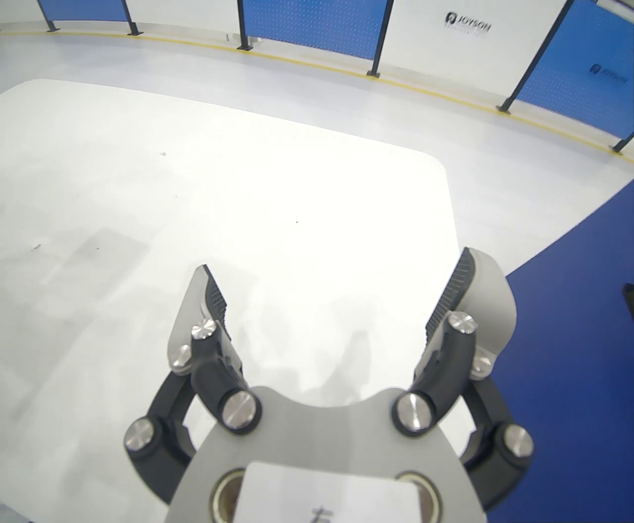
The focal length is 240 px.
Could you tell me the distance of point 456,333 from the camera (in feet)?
0.257

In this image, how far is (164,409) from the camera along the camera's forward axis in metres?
0.068

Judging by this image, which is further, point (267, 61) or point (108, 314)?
point (267, 61)

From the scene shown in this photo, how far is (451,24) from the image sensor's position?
84.20 inches

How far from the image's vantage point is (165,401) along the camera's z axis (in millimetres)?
70

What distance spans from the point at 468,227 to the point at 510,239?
0.891ft

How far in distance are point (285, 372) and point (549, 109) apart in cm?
359.5

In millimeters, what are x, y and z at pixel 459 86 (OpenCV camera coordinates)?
(1434, -1747, 2526)

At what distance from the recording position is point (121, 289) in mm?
235

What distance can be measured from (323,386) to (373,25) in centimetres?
317.6

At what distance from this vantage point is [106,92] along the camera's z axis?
45.0cm

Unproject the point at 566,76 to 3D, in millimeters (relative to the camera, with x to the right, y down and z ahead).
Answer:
(2311, -1659, 2127)

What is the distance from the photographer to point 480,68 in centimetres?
234.6

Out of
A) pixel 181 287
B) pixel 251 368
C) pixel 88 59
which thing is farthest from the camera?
pixel 88 59

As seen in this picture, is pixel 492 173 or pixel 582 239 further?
pixel 492 173

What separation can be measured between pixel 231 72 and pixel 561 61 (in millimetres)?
3155

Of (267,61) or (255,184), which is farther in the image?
(267,61)

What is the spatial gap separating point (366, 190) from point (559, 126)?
349.9cm

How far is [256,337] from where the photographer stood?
0.230 meters

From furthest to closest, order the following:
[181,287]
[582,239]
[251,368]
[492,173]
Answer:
[492,173] > [582,239] > [181,287] > [251,368]

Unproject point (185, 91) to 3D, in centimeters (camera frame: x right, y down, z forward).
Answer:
(-121.4, -132.9, 192.5)

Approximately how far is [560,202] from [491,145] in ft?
2.383

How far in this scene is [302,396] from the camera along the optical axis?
20.5 centimetres
